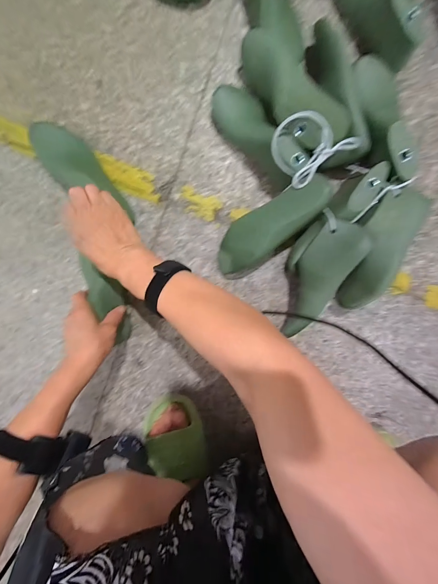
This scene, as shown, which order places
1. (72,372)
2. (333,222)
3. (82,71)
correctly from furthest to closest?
(82,71)
(333,222)
(72,372)

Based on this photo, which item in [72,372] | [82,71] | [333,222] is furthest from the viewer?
[82,71]

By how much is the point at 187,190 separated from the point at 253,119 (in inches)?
5.91

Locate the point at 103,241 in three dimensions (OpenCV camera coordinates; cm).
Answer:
(-14.4, -6.3, 32.5)

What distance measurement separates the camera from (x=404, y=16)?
0.355 metres

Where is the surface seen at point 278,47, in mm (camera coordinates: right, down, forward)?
(84, -341, 362)

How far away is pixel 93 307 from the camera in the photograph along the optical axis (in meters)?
0.384

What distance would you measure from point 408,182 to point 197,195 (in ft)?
1.027

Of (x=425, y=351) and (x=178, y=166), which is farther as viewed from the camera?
(x=425, y=351)

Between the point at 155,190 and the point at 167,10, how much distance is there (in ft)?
0.905

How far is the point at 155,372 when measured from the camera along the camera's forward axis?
48.1cm

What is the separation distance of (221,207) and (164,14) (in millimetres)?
309

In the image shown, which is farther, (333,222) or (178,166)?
(178,166)

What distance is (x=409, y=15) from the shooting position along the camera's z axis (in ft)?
1.155

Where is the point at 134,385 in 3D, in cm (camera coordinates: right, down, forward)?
(-15.7, 17.4, 48.4)

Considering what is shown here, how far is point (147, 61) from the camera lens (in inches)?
16.40

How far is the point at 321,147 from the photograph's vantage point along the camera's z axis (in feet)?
1.139

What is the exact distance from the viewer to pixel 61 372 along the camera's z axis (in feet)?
1.039

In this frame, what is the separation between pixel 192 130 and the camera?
430 millimetres

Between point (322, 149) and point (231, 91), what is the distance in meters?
0.180

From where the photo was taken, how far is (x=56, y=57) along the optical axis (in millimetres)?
417

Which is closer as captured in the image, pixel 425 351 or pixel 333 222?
pixel 333 222

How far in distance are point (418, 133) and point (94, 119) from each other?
53.7 centimetres
